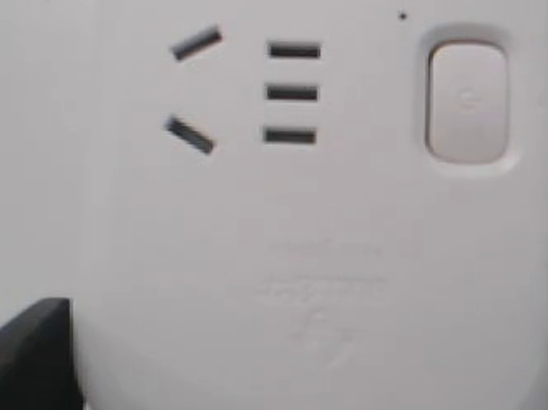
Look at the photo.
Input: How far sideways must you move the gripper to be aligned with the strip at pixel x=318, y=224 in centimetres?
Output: 0.1 left
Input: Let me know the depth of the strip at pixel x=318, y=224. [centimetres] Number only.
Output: 11.0
